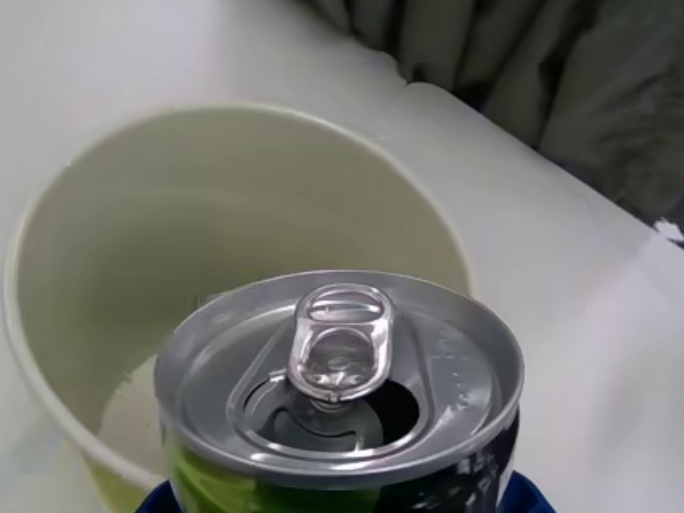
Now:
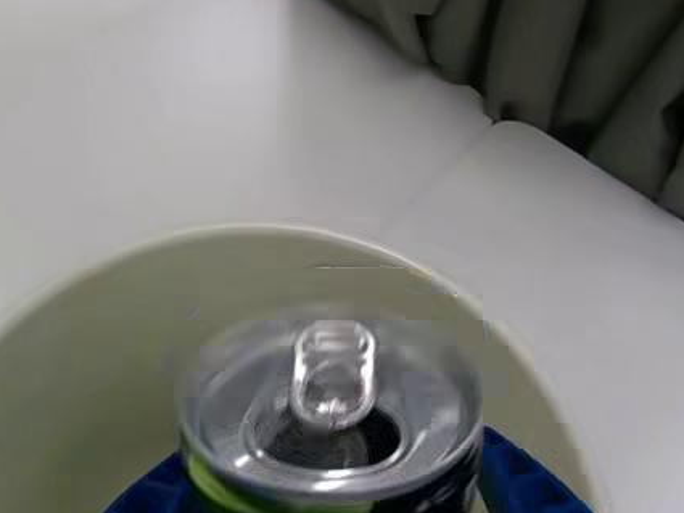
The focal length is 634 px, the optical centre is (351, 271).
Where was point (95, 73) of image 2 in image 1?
[59, 26]
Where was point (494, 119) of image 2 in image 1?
[408, 80]
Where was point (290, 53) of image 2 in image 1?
[232, 18]
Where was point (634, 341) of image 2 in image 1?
[518, 255]
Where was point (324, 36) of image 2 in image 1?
[261, 5]
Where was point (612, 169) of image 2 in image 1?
[503, 123]
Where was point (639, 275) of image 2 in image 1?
[523, 206]
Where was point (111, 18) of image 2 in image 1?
out of view
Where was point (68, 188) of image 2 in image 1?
[43, 123]
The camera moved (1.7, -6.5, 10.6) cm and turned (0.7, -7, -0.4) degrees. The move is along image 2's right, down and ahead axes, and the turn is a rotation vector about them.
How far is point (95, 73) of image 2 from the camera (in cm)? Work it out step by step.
Same point in image 1: (59, 26)
Lens distortion: small
With the camera's turn undone = (59, 26) rotated by (-0.7, 7, 0.4) degrees = (151, 44)
Disparity in x = 151 - 95 = 56 px
Pixels from centre = 151 - 351 = -200 px
Depth = (focal length · move right - pixels from centre · move ahead) / disparity = (634 · 1.7 - (-200) · 10.6) / 56 = (1077.8 - (-2120)) / 56 = 3197.8 / 56 = 57.1 cm
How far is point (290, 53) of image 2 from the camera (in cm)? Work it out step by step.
Same point in image 1: (232, 18)
Lens distortion: small
With the camera's turn undone = (232, 18) rotated by (-0.7, 7, 0.4) degrees = (313, 30)
Disparity in x = 313 - 290 = 23 px
Pixels from centre = 313 - 351 = -38 px
Depth = (focal length · move right - pixels from centre · move ahead) / disparity = (634 · 1.7 - (-38) · 10.6) / 23 = (1077.8 - (-402.8)) / 23 = 1480.6 / 23 = 64.4 cm
